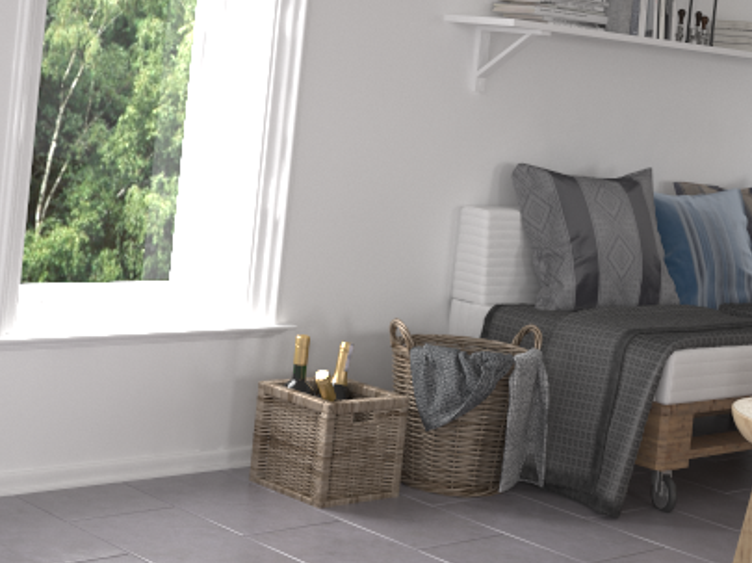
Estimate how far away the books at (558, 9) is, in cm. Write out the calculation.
Edge pixels: (499, 5), (605, 12)
True size ≈ 31.8 cm
Size in the image = sqrt((605 - 499)^2 + (12 - 5)^2) = 106 px
Focal length ≈ 1650 px
Distance from the camera = focal length * true size / size in the image = 1650 * 31.8 / 106 = 495.0 cm
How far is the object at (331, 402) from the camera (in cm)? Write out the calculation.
Edge pixels: (343, 341), (321, 497)
True size ≈ 41.1 cm
Size in the image = sqrt((343 - 321)^2 + (497 - 341)^2) = 158 px
Distance from the camera = focal length * true size / size in the image = 1650 * 41.1 / 158 = 429.2 cm
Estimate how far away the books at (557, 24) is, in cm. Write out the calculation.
Edge pixels: (522, 20), (605, 29)
True size ≈ 24.8 cm
Size in the image = sqrt((605 - 522)^2 + (29 - 20)^2) = 83 px
Distance from the camera = focal length * true size / size in the image = 1650 * 24.8 / 83 = 493.0 cm
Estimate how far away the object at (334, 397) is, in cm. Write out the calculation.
Edge pixels: (336, 365), (358, 481)
True size ≈ 29.7 cm
Size in the image = sqrt((358 - 336)^2 + (481 - 365)^2) = 118 px
Distance from the camera = focal length * true size / size in the image = 1650 * 29.7 / 118 = 415.3 cm
